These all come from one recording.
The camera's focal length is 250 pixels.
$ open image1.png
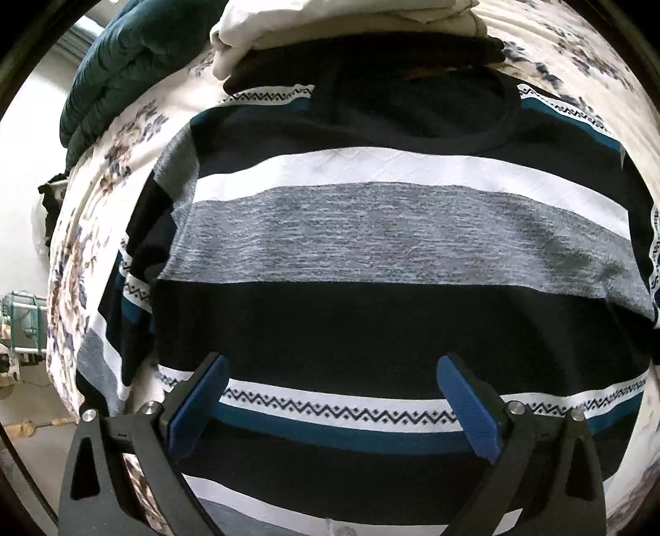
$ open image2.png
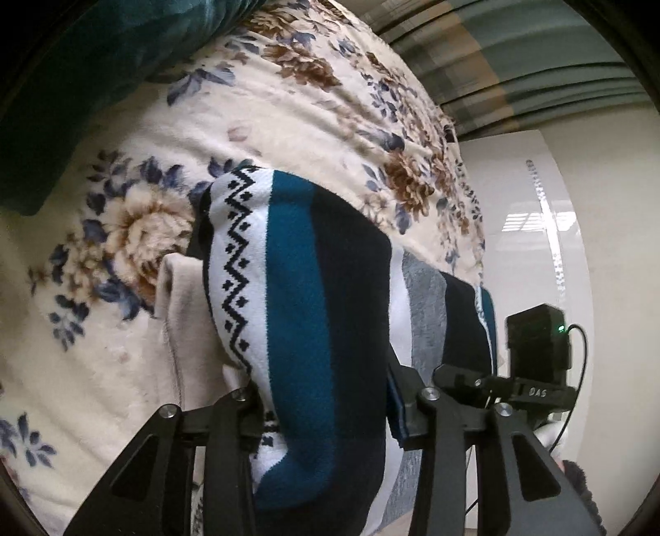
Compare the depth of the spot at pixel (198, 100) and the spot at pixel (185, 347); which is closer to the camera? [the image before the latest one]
the spot at pixel (185, 347)
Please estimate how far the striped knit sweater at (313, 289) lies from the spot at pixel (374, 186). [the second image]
13.6 in
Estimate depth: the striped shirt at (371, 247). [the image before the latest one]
6.0 in
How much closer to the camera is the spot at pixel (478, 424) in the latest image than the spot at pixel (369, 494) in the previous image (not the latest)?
2.4 in
